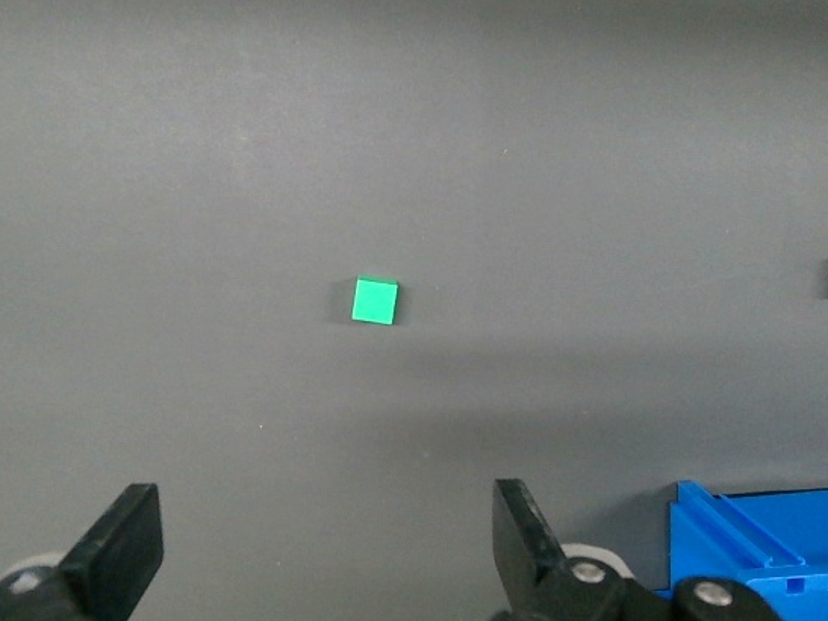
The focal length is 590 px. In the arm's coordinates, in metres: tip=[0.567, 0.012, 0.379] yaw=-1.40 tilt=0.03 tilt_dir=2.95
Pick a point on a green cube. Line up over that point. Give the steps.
Green cube: at (377, 294)
Where the gripper would land: (360, 320)
Gap right in the image ≈ 0.015 m
Gap up in the image ≈ 0.024 m
Image right, in the arm's axes = (cos(yaw), sin(yaw)) = (cos(-1.40), sin(-1.40)) = (0.170, -0.985)
Image up, in the arm's axes = (-sin(yaw), cos(yaw)) = (0.985, 0.170)
Move = gap right × image right + gap up × image up = 0.015 × (0.170, -0.985) + 0.024 × (0.985, 0.170) = (0.026, -0.011) m
Target = tip + move = (0.567, 0.012) + (0.026, -0.011) = (0.593, 0.001) m
Length of the move = √(0.026² + (-0.011)²) = 0.028 m
Lined up before moving (within 0.02 m)? 0.028 ≥ 0.02, so no
